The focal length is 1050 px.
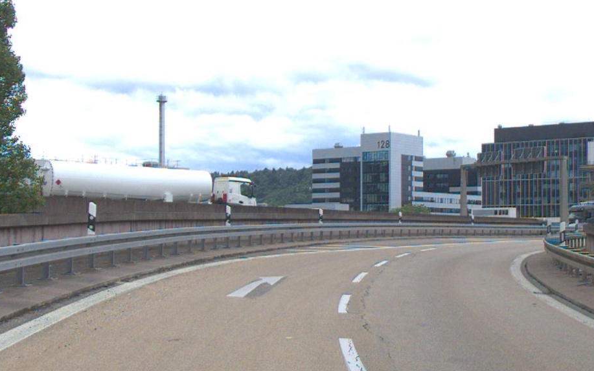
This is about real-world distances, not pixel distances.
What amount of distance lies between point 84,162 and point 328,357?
56211mm

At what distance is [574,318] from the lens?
1537 cm

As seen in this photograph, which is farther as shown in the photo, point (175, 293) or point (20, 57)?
point (20, 57)

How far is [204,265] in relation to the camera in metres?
24.0

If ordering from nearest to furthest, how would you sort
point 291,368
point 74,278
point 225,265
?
point 291,368
point 74,278
point 225,265

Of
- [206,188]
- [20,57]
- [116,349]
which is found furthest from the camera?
[206,188]

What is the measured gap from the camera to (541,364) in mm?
10620

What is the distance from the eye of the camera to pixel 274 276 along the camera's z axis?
855 inches

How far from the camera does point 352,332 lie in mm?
12825

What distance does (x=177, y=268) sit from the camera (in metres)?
22.3

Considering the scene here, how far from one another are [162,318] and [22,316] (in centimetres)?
170

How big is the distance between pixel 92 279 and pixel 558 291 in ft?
30.1

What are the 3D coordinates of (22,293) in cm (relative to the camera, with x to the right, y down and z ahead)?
(-390, 147, 1503)

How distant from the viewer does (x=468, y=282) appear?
22.6 meters

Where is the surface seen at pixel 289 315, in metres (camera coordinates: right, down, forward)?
(-0.10, 1.71, 14.42)

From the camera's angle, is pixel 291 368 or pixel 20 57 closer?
pixel 291 368

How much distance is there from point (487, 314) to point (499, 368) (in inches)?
215

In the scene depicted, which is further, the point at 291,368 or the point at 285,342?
the point at 285,342

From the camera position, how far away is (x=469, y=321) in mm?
14549

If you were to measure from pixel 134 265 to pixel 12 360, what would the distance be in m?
12.2

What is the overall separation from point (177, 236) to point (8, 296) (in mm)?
10795

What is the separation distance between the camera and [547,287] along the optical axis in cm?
2191

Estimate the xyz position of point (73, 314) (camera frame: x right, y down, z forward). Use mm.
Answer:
(-2814, 1551, 13289)
